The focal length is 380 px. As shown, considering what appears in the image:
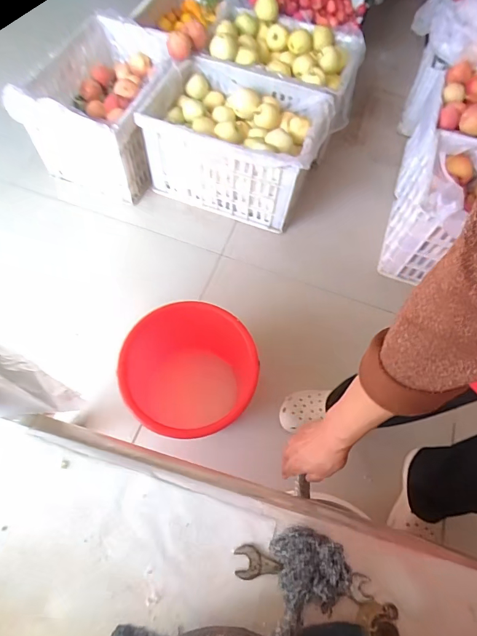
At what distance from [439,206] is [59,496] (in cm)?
97.3

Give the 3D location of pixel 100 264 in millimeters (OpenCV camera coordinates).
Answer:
(-484, -187, 1332)

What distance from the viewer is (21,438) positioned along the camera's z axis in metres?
0.501

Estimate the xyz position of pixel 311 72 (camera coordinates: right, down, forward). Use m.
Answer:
(0.232, -0.776, 1.210)

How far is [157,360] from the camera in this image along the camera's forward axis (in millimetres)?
978

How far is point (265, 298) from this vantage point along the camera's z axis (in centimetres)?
126.2

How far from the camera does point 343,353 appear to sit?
1335 millimetres

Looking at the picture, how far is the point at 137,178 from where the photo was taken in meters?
1.247

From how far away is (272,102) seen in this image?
1.174 metres

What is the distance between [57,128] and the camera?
1110mm

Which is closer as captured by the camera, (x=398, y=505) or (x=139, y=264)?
(x=398, y=505)

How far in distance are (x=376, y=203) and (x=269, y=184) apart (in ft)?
1.756

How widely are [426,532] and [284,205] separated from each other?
36.88 inches

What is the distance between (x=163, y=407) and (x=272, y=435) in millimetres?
332

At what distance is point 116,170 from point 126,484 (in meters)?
1.010

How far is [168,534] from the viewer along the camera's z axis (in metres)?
0.465

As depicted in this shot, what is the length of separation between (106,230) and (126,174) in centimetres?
19.5

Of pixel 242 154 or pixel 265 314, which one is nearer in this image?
pixel 242 154

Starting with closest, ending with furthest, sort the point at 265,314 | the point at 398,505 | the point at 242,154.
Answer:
the point at 398,505, the point at 242,154, the point at 265,314

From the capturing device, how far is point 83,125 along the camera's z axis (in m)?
1.068

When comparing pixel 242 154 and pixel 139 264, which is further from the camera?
pixel 139 264

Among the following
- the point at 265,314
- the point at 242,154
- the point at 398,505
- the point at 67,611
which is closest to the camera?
the point at 67,611

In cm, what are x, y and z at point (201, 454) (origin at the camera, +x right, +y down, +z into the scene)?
(-10.5, 38.6, 108.4)
